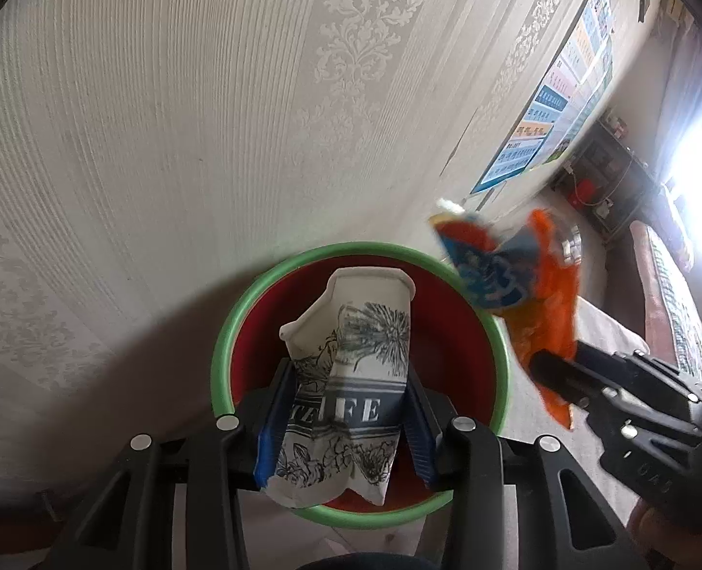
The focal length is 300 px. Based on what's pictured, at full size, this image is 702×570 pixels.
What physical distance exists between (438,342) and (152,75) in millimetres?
327

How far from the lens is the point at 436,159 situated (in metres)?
0.34

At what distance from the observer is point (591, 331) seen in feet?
1.21

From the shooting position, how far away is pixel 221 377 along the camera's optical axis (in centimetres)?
18.2

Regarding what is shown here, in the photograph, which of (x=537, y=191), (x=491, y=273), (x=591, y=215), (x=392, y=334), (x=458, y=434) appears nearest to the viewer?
(x=458, y=434)

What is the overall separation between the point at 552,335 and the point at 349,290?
0.326 ft

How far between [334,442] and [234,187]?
162 mm

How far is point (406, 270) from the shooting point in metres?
0.28

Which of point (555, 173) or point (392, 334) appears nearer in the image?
point (392, 334)

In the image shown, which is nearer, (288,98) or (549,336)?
(549,336)

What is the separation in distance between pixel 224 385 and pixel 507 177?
786mm

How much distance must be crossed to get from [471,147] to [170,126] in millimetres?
390

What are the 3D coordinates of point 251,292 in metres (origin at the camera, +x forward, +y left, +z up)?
(0.229, 0.079, -0.006)

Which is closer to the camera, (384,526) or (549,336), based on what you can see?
(549,336)

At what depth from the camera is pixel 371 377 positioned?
83 millimetres

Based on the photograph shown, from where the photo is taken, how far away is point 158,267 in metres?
0.18

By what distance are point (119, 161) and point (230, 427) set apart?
0.432 ft

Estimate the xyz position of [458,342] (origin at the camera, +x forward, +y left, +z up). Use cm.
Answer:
(28.4, -10.9, -5.8)

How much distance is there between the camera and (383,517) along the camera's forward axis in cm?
15.4

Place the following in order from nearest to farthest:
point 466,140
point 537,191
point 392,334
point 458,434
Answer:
point 458,434, point 392,334, point 466,140, point 537,191

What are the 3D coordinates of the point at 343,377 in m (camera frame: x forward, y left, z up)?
(0.080, 0.002, -0.026)

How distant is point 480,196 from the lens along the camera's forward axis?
2.042ft

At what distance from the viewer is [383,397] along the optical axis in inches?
3.33
